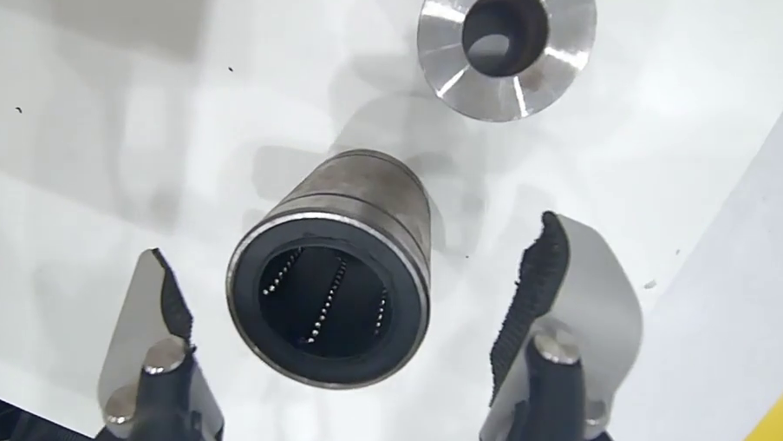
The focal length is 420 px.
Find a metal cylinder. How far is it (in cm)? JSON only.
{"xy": [318, 331], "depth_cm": 11.4}
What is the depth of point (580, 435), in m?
0.07
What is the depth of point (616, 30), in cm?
12.4
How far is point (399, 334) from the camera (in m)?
0.10
